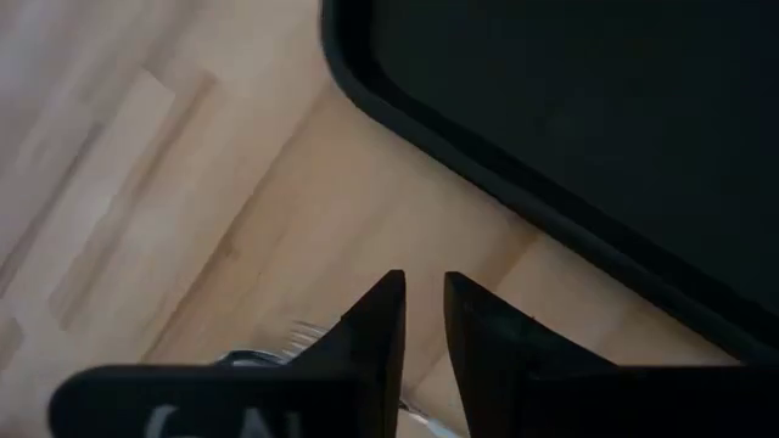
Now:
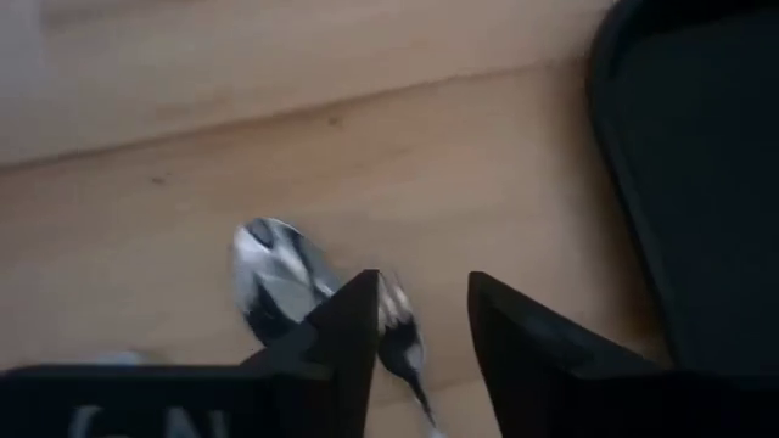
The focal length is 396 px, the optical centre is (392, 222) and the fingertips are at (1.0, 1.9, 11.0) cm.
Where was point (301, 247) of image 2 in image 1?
[259, 357]
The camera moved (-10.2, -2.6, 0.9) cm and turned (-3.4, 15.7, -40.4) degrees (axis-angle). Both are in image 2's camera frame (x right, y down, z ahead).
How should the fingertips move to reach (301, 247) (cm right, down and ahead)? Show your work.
Same point in image 1: (259, 357)
Lens distortion: small
Without the rotation = (259, 357) rotated by (3.4, -15.7, 40.4) degrees = (72, 177)
Parallax in x = 72 - 301 = -229 px
Pixels from centre = 72 - 392 = -320 px
Depth = (focal length · move right - pixels from centre · move ahead) / parallax = (396 · (-10.2) - (-320) · 0.9) / (-229) = (-4039.2 - (-288)) / (-229) = -3751.2 / (-229) = 16.4 cm
Right of the camera = (x - centre x) · depth / focal length = (301 - 392) · 16.4 / 396 = -3.8 cm
Down from the camera = (y - centre y) · depth / focal length = (247 - 222) · 16.4 / 396 = 1.0 cm
From the fingertips = (right, down, depth) - fingertips = (-3.8, 1.0, 16.4) - (1.0, 1.9, 11.0) = (-4.8, -0.9, 5.4) cm
Would the fingertips close on that exact spot? no
